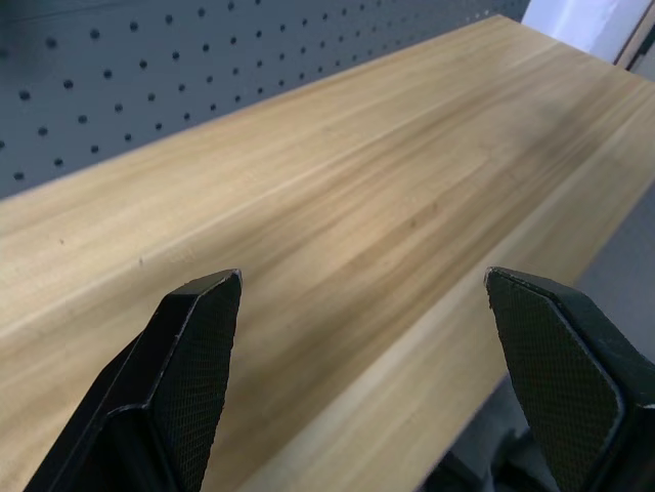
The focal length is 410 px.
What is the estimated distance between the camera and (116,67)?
0.283 meters

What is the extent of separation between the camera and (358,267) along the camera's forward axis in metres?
0.279

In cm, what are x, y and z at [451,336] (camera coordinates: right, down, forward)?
(8.0, 5.5, 25.2)

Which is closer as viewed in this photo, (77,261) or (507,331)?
(507,331)

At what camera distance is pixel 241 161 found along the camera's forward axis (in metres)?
0.336

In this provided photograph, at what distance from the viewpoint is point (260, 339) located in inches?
9.34

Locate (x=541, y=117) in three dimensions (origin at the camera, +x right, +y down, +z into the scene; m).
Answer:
(0.239, -0.145, 0.437)

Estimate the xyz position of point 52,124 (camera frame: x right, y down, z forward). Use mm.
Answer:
(-189, -87, 279)

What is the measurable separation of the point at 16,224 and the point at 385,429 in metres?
0.273

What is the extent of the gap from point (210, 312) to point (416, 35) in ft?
1.744

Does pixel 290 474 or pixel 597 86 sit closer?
pixel 290 474

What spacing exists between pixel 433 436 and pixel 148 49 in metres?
0.316

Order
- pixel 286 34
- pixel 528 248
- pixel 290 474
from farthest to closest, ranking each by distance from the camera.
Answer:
pixel 286 34, pixel 528 248, pixel 290 474

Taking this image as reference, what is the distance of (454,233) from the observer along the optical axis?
0.308m

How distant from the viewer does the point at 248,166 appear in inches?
13.07

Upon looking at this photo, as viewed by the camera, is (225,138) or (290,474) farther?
(225,138)

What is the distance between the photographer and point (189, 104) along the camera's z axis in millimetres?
343

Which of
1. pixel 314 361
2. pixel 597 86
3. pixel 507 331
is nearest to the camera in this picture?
pixel 507 331

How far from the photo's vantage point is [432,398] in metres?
0.226

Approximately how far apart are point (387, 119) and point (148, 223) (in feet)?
0.802

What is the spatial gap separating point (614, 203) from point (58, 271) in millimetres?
440

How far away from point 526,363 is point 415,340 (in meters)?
0.168

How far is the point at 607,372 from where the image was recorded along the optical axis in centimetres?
6.2
